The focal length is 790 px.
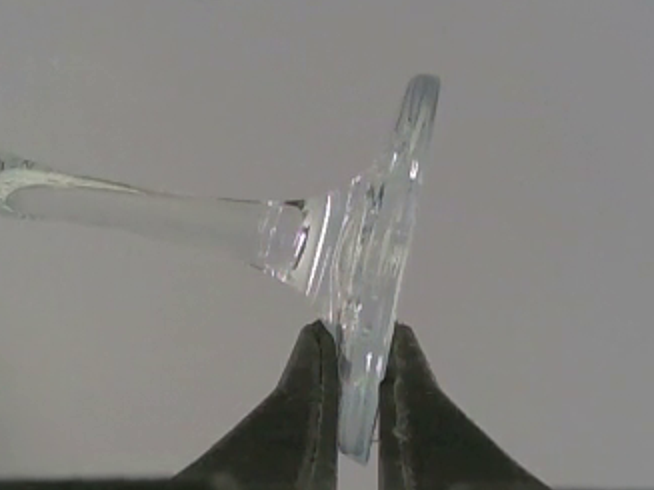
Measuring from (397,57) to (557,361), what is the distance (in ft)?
0.543

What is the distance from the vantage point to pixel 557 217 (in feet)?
1.157

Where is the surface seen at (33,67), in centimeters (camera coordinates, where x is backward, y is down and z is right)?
(-42.2, -9.4, -15.5)

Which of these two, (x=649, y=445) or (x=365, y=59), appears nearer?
(x=365, y=59)

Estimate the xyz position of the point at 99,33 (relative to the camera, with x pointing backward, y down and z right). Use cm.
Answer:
(-39.9, -10.6, -11.4)

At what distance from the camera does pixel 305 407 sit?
0.100 metres

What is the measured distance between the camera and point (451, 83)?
13.63 inches

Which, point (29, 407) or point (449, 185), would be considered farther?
point (29, 407)

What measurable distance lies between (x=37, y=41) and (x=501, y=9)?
240 millimetres

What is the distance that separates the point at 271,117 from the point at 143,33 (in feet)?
0.250

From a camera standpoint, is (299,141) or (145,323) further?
(145,323)

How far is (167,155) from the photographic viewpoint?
0.413m

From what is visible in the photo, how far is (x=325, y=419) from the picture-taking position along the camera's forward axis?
0.097 m

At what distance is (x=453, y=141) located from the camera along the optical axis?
0.356m

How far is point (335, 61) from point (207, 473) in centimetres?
30.3

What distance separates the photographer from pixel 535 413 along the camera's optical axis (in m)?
0.395

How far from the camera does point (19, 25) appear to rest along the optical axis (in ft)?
1.360

